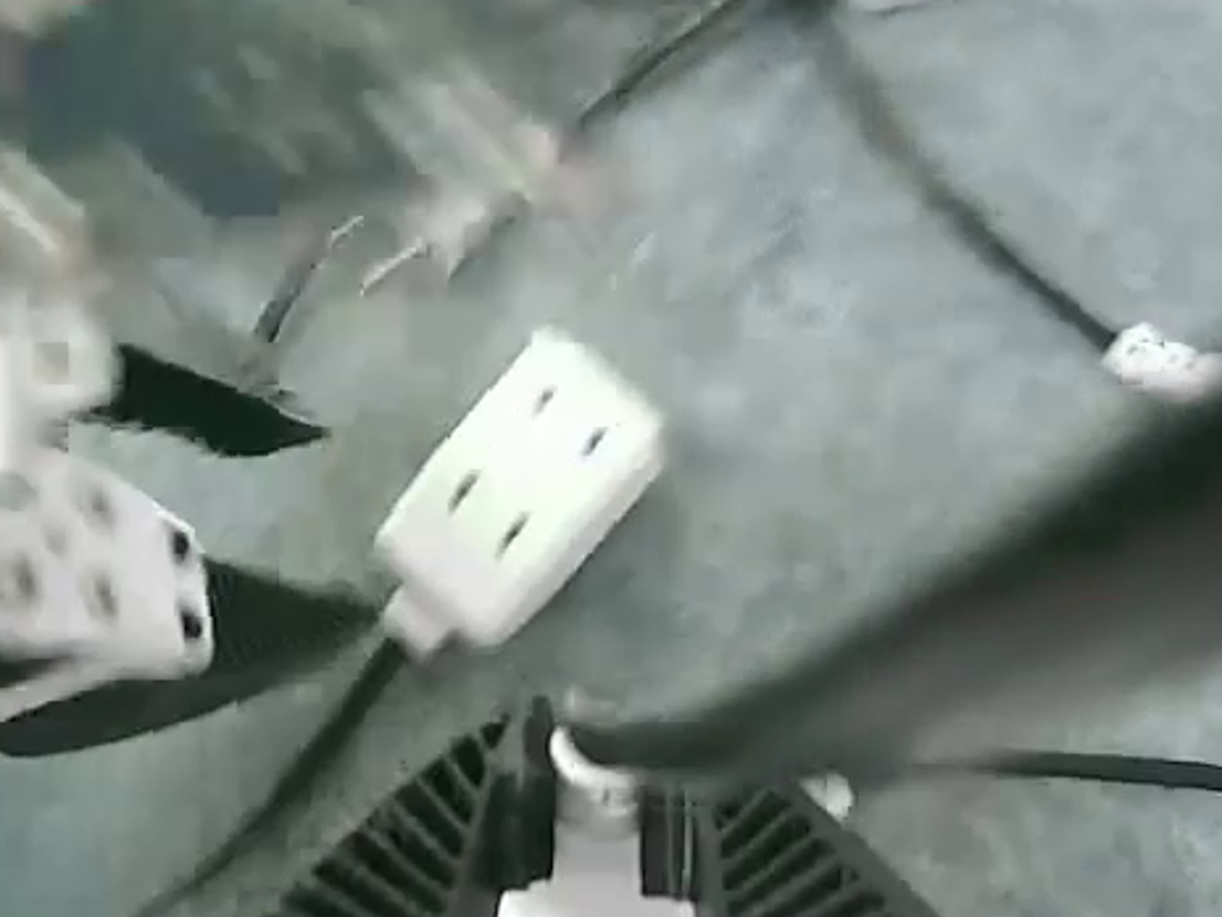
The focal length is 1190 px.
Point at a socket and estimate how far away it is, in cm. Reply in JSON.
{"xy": [522, 488], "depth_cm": 21.9}
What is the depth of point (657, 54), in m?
0.277
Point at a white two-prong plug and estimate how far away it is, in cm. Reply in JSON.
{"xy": [591, 902], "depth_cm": 12.6}
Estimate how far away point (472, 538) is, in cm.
21.6
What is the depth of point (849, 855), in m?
0.105
